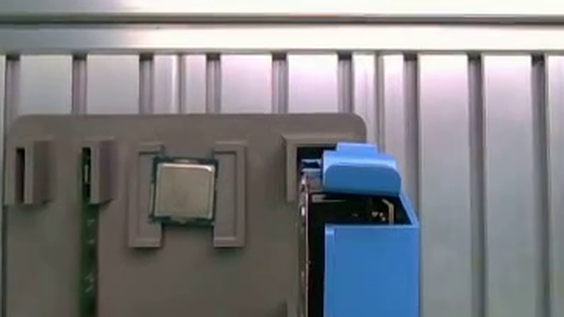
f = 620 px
Is the processor chip's width bigger than 2.2 inches? (yes/no)
no
Quick one: depth of the processor chip? (Unit: inches) Reply in plain English.
The processor chip has a depth from the camera of 13.5 inches.
